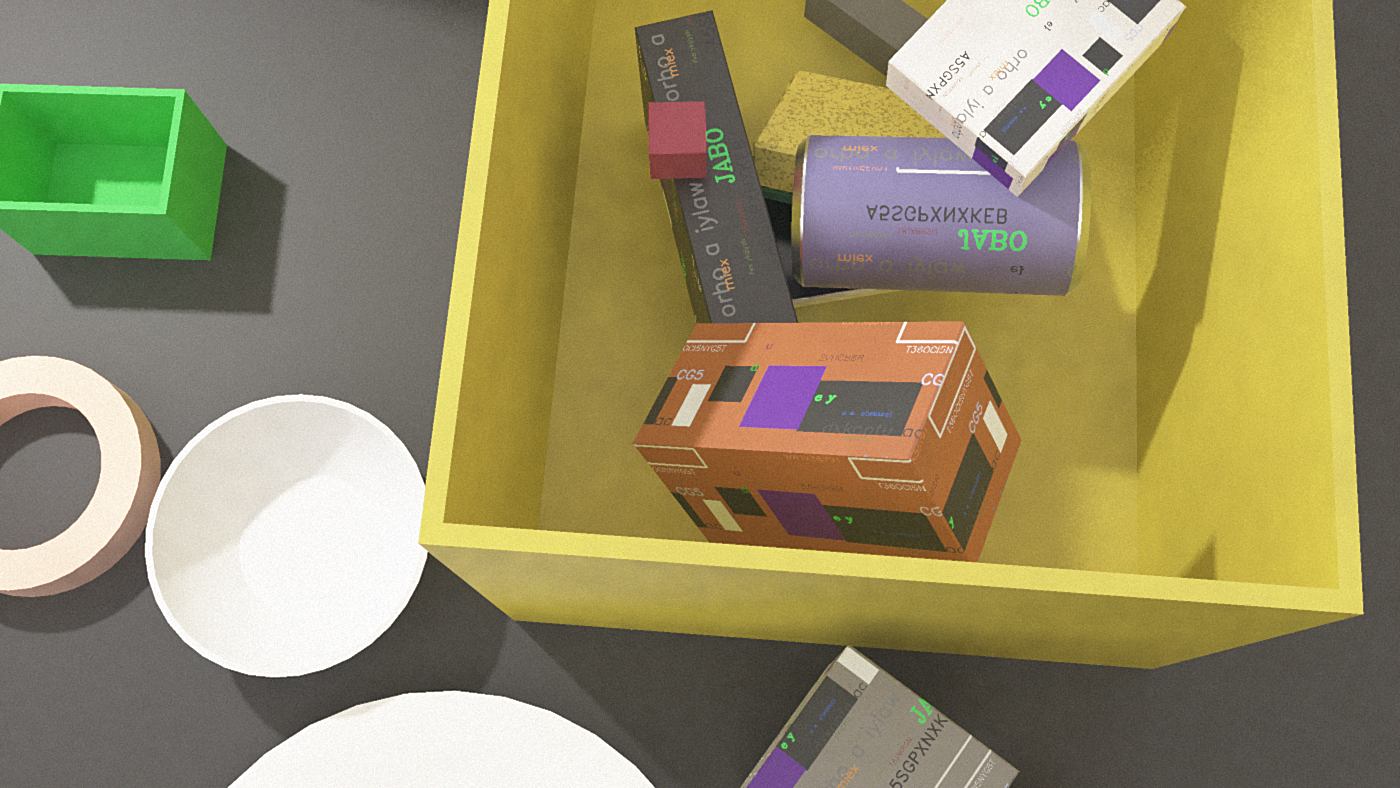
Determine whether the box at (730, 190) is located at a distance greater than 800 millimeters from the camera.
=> No.
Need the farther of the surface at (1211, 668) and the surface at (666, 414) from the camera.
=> surface at (1211, 668)
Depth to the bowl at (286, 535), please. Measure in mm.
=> 667
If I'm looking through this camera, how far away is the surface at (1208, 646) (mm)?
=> 549
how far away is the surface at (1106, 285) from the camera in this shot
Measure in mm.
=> 697
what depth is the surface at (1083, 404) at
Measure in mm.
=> 681
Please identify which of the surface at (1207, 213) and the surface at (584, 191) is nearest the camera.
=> surface at (1207, 213)
